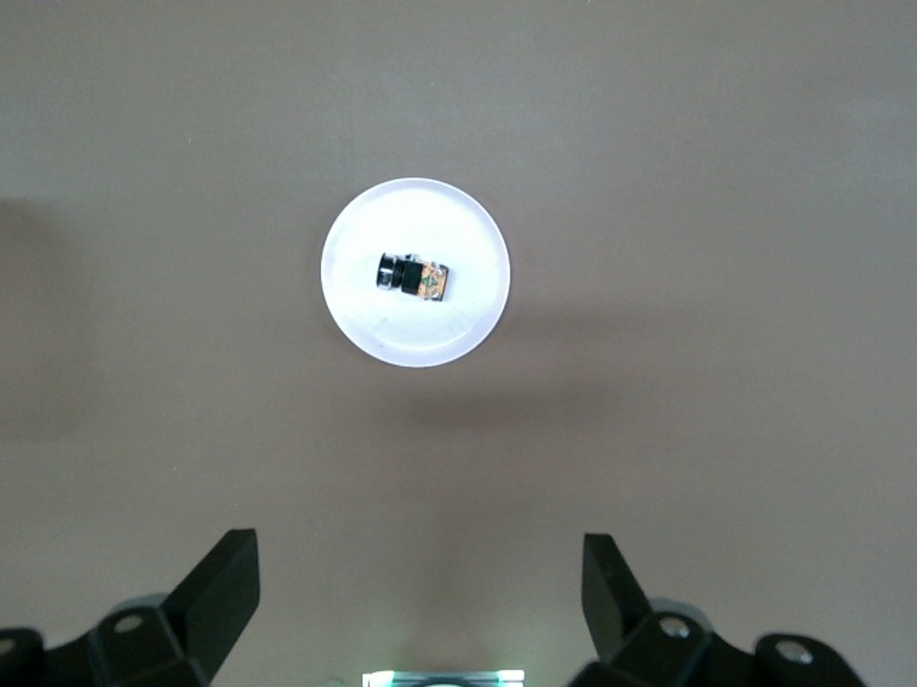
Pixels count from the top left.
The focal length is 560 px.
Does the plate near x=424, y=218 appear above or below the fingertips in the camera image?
Above
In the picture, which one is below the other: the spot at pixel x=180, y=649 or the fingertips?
The spot at pixel x=180, y=649
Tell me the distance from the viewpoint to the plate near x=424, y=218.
21.5 in
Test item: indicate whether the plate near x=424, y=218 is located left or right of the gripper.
Left
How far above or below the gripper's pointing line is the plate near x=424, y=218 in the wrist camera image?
5.5 in up
